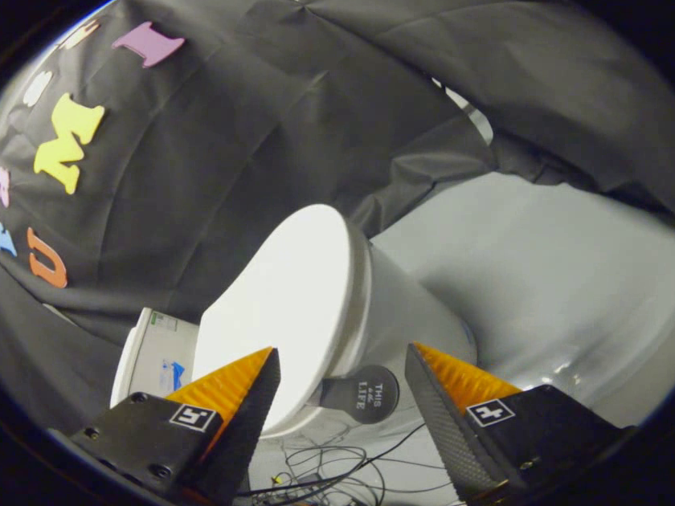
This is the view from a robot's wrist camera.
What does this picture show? A wide-angle view past two gripper fingers shows a white toilet with its lid closed, in front of black cloth with colorful letters on it.
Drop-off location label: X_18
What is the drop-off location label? X_18
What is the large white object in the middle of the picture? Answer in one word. Toilet
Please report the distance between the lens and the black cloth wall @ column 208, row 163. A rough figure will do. ~78 centimeters
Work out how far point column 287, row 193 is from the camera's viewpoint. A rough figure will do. ~96 centimeters
